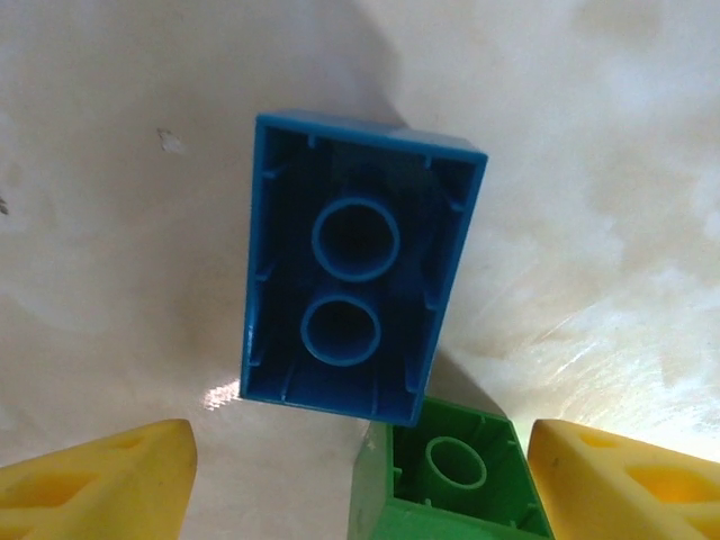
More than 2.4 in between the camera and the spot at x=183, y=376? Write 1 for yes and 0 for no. 1
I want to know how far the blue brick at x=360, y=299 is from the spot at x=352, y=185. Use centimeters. The distance is about 1.8 cm.
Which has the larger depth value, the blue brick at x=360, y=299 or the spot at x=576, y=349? The spot at x=576, y=349 is further away.
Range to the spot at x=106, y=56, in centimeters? It's about 7.9 cm away.
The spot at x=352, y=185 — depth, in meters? Maybe 0.071 m.
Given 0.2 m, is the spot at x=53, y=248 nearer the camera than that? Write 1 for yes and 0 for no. 1
